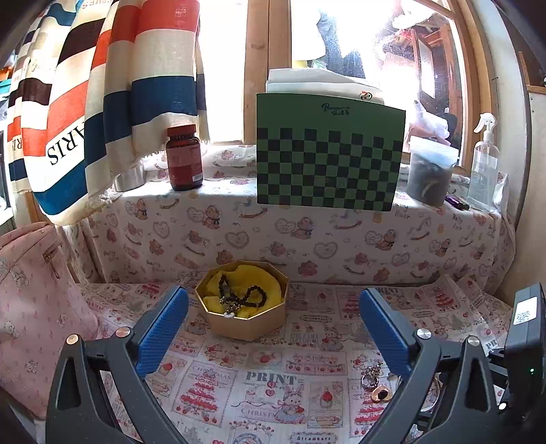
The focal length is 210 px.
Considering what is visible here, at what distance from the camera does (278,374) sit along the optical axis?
18.6 centimetres

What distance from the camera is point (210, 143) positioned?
0.396 meters

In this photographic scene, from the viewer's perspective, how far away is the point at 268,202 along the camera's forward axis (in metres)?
0.255

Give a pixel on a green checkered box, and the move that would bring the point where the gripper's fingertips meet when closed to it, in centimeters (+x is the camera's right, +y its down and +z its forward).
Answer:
(329, 157), offset (6.5, -11.3, 8.8)

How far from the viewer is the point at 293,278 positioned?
33.7 centimetres

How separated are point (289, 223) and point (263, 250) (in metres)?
0.061

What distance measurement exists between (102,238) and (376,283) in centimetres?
54.8

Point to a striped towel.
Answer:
(113, 85)

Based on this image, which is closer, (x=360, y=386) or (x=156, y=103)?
(x=360, y=386)

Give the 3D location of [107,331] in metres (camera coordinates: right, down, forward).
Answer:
(-0.234, 0.148, 0.203)

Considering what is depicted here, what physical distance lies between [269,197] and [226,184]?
106 millimetres

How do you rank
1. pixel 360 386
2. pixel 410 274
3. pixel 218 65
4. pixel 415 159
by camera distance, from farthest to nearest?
1. pixel 218 65
2. pixel 410 274
3. pixel 415 159
4. pixel 360 386

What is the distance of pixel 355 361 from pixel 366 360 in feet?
0.048

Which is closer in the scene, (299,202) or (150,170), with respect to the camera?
(299,202)

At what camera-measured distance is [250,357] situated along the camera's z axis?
0.208m

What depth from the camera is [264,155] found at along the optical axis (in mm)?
226

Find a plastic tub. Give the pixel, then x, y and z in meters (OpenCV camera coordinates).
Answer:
(431,174), at (0.254, -0.085, 0.255)

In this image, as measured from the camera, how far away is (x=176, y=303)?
9.1cm

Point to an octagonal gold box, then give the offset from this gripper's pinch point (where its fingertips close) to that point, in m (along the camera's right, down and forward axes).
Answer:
[246,320], offset (-0.027, 0.066, 0.081)

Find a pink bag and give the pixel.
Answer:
[31, 301]

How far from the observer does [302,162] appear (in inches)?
8.87

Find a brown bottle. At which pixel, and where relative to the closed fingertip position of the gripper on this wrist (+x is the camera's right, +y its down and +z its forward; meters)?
(183, 157), offset (-0.131, -0.140, 0.152)

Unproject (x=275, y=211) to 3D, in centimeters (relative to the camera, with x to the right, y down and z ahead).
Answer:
(0.5, -2.2, 28.3)
